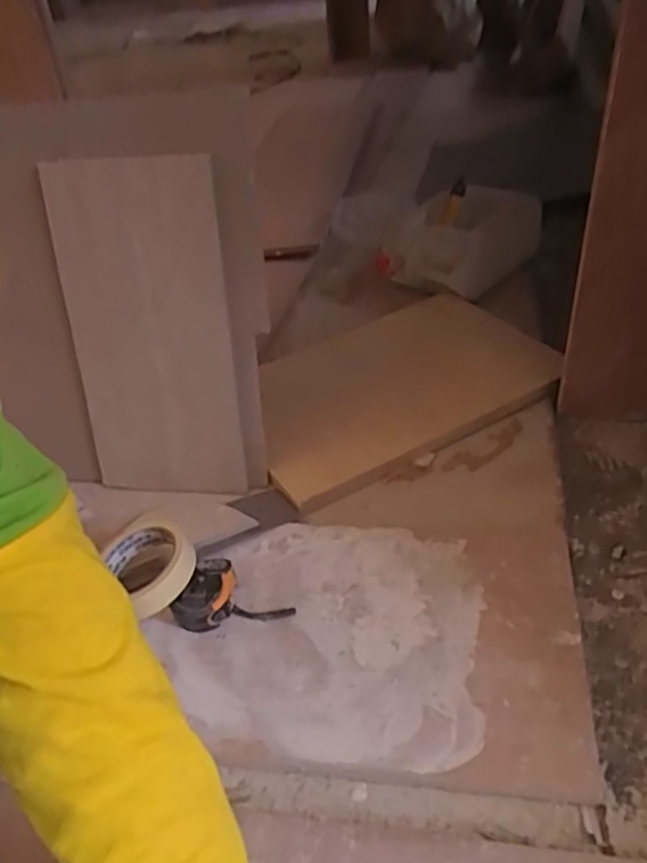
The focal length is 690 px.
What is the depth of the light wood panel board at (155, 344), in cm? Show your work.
Opposite edges: (123, 157), (161, 489)
Real size ≈ 35.3 cm
Size in pixels = √((161 − 123)² + (489 − 157)²) = 334 px
Depth = focal length × real size ÷ size in pixels = 690 × 35.3 ÷ 334 = 72.9 cm
